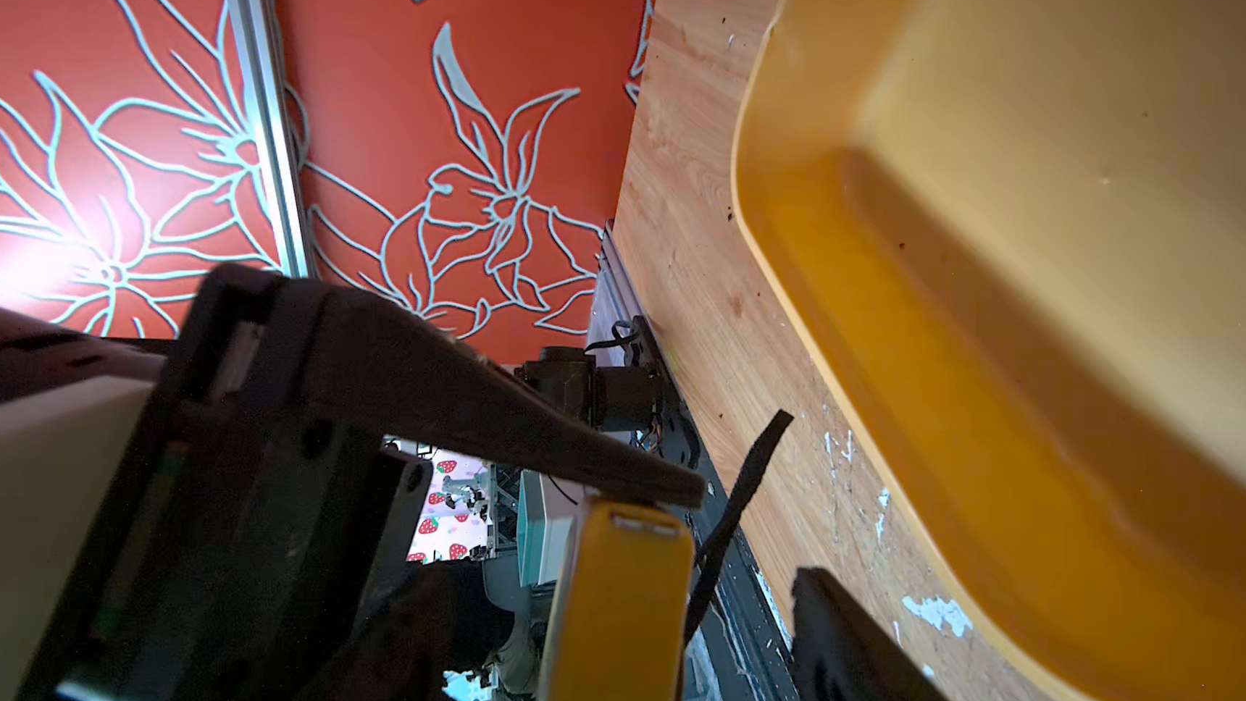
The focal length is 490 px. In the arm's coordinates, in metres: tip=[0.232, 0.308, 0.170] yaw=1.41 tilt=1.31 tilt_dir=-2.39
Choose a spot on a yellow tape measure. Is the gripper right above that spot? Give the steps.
Yellow tape measure: pixel (611, 635)
Where the gripper would land: (632, 597)
Offset right in the image ≈ 0.008 m, ignoring height (the point only appears left of the landing spot because of the viewpoint)
Offset up in the image ≈ -0.003 m
Image right, in the arm's axes = (cos(yaw), sin(yaw)) = (cos(1.41), sin(1.41)) = (0.160, 0.987)
Image up, in the arm's axes = (-sin(yaw), cos(yaw)) = (-0.987, 0.160)
Move = offset right × image right + offset up × image up = 0.008 × (0.160, 0.987) + (-0.003) × (-0.987, 0.160) = (0.004, 0.007) m
Target = tip + move = (0.232, 0.308) + (0.004, 0.007) = (0.236, 0.315) m
Distance to move = √(0.004² + 0.007²) = 0.008 m
Lined up (within 0.02 m)? 0.008 < 0.02, so yes
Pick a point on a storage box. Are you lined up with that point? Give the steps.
Storage box: pixel (850, 318)
Where the gripper would land: (632, 597)
Offset right in the image ≈ -0.062 m, ignoring height (the point only appears right of the landing spot because of the viewpoint)
Offset up in the image ≈ 0.069 m
Image right, in the arm's axes = (cos(yaw), sin(yaw)) = (cos(1.41), sin(1.41)) = (0.160, 0.987)
Image up, in the arm's axes = (-sin(yaw), cos(yaw)) = (-0.987, 0.160)
Move = offset right × image right + offset up × image up = -0.062 × (0.160, 0.987) + 0.069 × (-0.987, 0.160) = (-0.078, -0.050) m
Target = tip + move = (0.232, 0.308) + (-0.078, -0.050) = (0.154, 0.258) m
Distance to move = √((-0.078)² + (-0.050)²) = 0.093 m
Lined up (within 0.02 m)? 0.093 ≥ 0.02, so no
